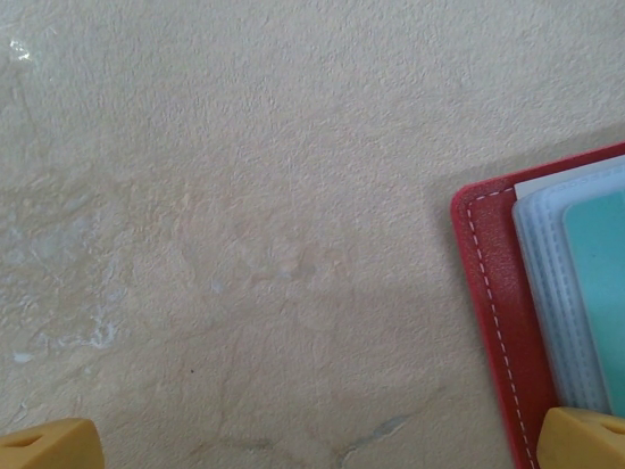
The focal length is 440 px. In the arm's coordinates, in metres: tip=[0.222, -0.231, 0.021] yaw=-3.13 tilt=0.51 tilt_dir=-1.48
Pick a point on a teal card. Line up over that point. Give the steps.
Teal card: at (623, 297)
Where the gripper would land: (316, 422)
Gap right in the image ≈ 0.059 m
Gap up in the image ≈ 0.029 m
Image right, in the arm's axes = (cos(yaw), sin(yaw)) = (cos(-3.13), sin(-3.13)) = (-1.000, -0.012)
Image up, in the arm's axes = (-sin(yaw), cos(yaw)) = (0.012, -1.000)
Move = gap right · image right + gap up · image up = 0.059 · (-1.000, -0.012) + 0.029 · (0.012, -1.000) = (-0.059, -0.030) m
Goal = tip + move = (0.222, -0.231) + (-0.059, -0.030) = (0.163, -0.261) m
Length of the move = √((-0.059)² + (-0.030)²) = 0.066 m
Lined up to begin with (within 0.02 m)? 0.066 ≥ 0.02, so no
